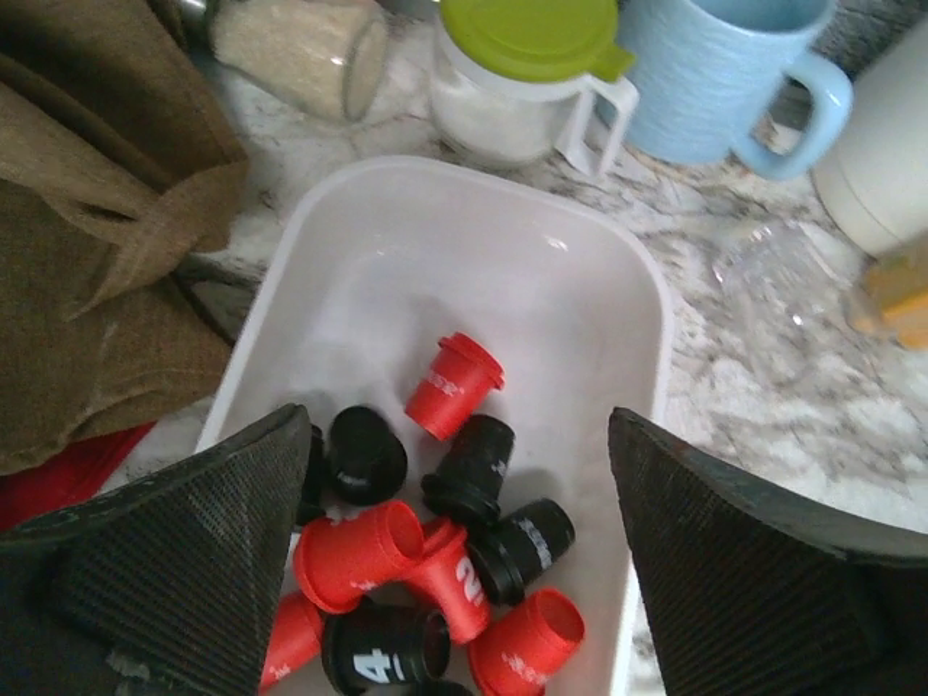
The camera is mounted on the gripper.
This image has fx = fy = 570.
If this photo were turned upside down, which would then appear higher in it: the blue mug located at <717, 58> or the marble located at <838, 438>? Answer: the marble
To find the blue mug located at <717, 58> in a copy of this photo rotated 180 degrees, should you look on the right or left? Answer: left
